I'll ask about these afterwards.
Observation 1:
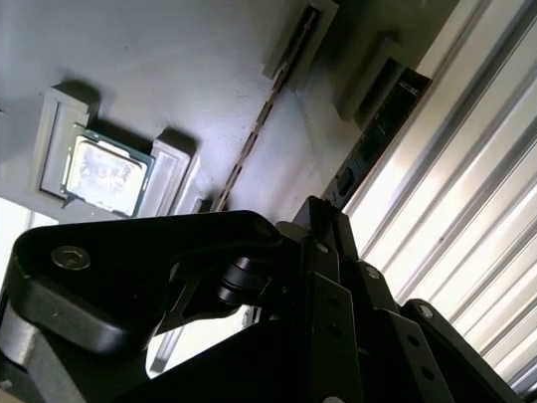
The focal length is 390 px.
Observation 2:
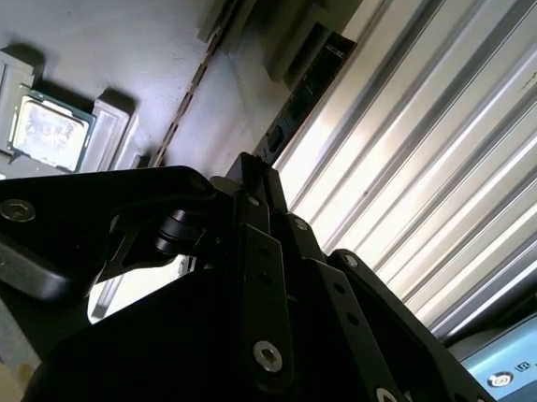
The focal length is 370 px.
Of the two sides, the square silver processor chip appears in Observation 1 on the left.
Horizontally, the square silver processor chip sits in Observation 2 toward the left.
